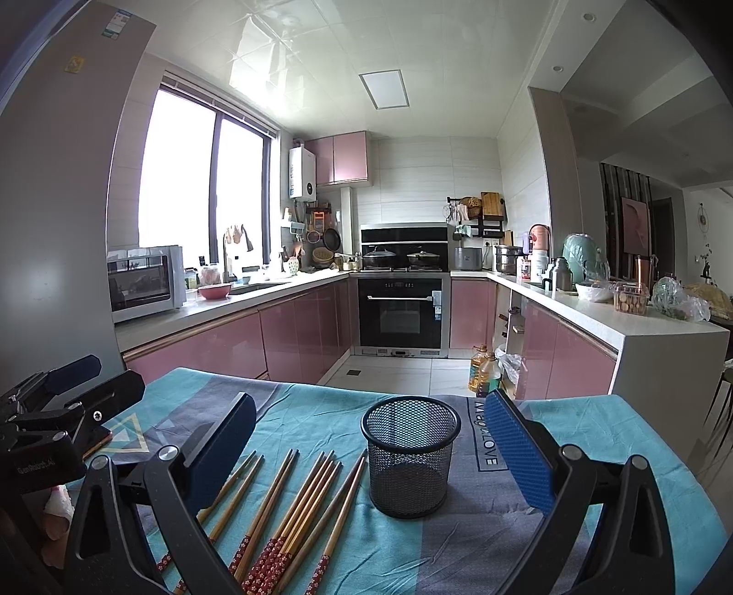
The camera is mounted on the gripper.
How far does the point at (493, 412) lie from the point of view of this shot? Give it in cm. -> 10.3 cm.
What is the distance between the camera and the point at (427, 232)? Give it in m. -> 2.718 m.
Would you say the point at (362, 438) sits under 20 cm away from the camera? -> Nope.
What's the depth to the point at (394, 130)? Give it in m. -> 2.445 m.
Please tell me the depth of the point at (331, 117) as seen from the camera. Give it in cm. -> 211.4 cm.
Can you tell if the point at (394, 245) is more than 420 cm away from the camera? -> Nope.
